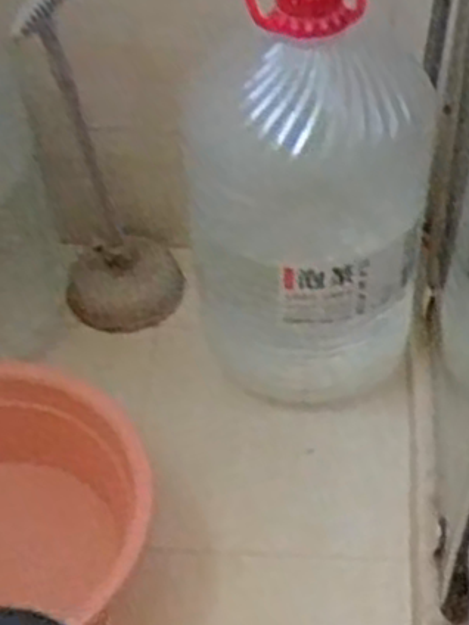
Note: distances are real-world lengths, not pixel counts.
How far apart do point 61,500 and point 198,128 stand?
398 millimetres

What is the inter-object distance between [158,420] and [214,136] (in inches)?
12.81

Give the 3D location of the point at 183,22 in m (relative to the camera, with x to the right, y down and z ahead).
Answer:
(-0.052, -0.301, 1.114)

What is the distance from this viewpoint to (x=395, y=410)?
117.5 cm

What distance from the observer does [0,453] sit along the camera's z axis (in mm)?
1077

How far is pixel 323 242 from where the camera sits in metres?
1.083

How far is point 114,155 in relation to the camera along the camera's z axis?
1.226 meters

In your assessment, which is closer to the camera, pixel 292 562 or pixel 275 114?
pixel 275 114

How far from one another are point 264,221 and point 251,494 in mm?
287

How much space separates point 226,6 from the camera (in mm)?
1109

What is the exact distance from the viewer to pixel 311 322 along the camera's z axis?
103.2 centimetres

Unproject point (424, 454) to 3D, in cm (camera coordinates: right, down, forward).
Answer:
(19.4, 14.6, 104.5)

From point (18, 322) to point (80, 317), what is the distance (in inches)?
2.83

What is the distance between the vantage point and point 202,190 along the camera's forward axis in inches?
39.93

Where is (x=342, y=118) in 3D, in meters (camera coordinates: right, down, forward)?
(0.100, -0.177, 0.958)

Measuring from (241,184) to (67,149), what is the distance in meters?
0.252

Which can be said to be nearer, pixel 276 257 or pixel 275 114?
pixel 275 114

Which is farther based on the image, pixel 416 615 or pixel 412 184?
pixel 412 184

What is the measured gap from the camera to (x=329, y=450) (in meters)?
1.132

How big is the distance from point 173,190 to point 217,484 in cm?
40.1

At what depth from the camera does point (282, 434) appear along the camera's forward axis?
3.766ft
